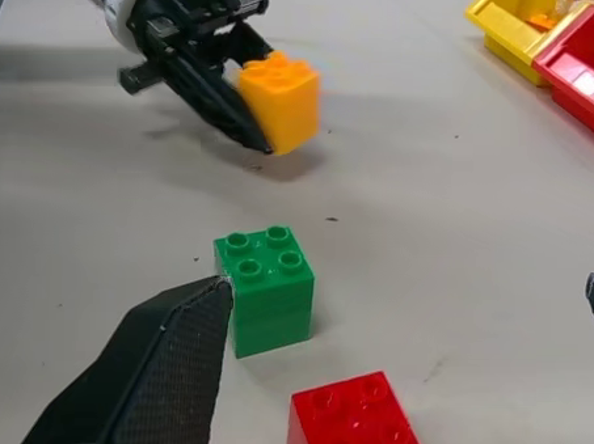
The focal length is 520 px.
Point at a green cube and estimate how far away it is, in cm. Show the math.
Position in the image: (268, 269)
Edge pixels: (256, 232), (281, 346)
Span in pixels = sqrt((281 - 256)**2 + (346 - 232)**2) = 117 px
Real span ~ 4.6 cm
Depth = focal length * real span / span in pixels = 520 * 4.6 / 117 = 20.4 cm
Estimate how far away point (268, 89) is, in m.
0.255
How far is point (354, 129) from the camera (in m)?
0.345
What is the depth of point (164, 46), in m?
0.264
